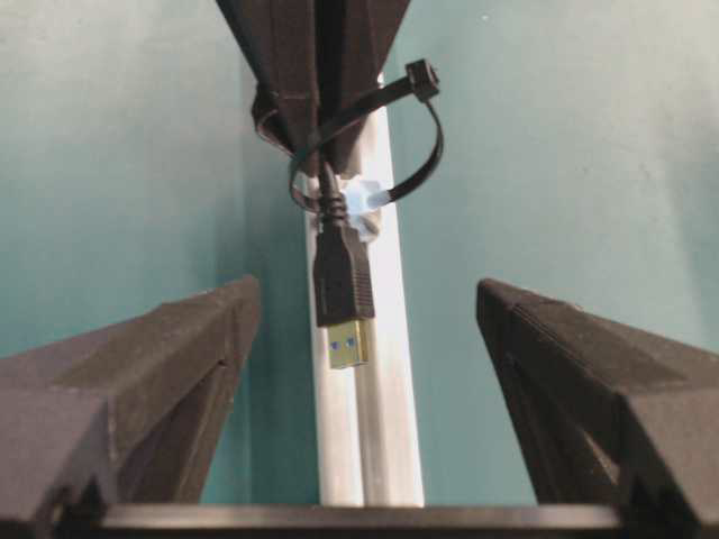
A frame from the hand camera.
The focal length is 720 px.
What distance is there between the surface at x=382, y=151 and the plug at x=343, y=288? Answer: around 2.4 inches
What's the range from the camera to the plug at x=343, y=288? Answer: around 7.8 inches
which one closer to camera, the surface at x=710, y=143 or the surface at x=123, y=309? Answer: the surface at x=123, y=309
